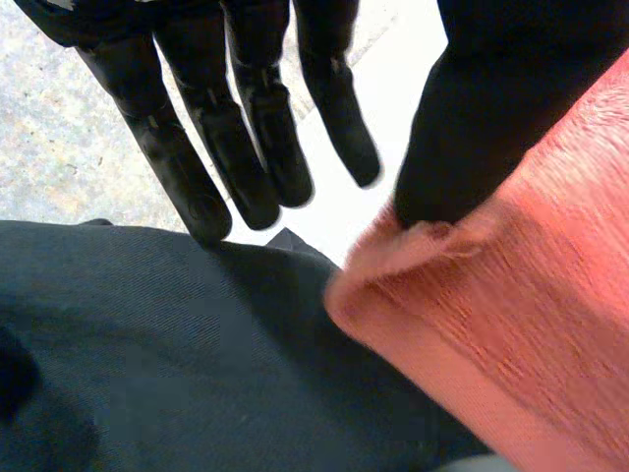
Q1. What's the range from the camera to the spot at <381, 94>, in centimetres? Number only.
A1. 41.4

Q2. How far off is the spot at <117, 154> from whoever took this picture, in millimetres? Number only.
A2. 488

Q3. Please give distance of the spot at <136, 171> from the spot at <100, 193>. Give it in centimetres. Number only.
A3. 5.1

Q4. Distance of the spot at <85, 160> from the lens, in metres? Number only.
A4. 0.474

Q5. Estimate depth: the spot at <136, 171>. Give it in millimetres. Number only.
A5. 501

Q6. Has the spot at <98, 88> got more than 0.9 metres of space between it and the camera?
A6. No.

